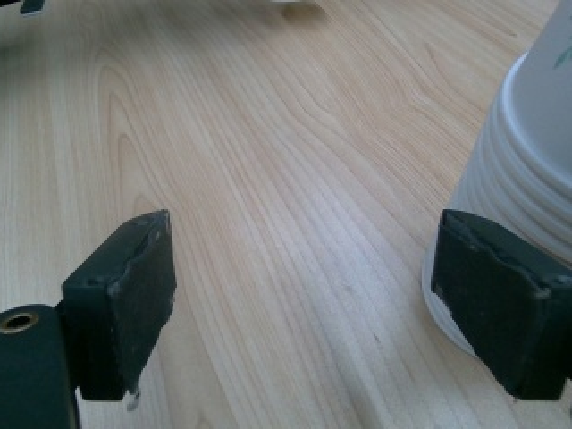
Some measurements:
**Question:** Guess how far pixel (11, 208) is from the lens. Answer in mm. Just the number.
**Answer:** 229

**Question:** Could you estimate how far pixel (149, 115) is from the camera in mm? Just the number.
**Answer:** 266

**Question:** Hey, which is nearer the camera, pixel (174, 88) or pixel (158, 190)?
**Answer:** pixel (158, 190)

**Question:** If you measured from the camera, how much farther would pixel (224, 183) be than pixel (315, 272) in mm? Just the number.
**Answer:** 37

